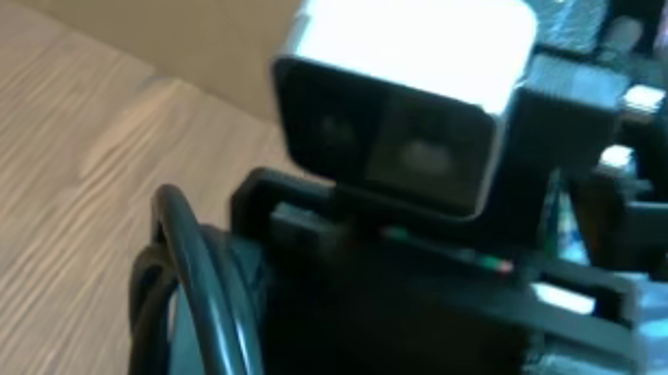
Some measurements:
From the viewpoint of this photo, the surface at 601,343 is 15.2 cm away.
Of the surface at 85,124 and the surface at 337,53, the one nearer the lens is the surface at 337,53.
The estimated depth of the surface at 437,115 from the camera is 12.5 cm.
